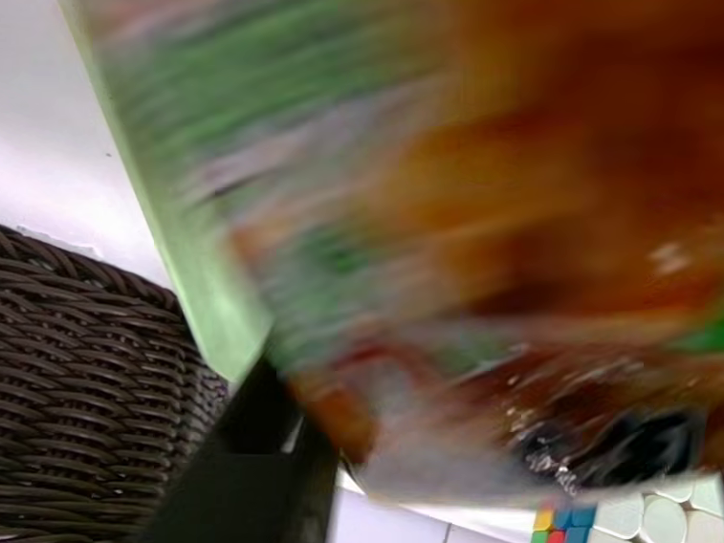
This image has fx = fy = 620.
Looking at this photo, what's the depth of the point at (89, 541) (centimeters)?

20.2 centimeters

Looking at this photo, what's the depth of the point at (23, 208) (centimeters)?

23.6 centimeters

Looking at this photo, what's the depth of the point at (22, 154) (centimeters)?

19.7 centimeters

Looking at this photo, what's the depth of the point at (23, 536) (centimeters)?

19.4 centimeters

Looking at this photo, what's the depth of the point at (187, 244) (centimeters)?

19.4 centimeters

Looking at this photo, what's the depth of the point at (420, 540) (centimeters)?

69.6 centimeters

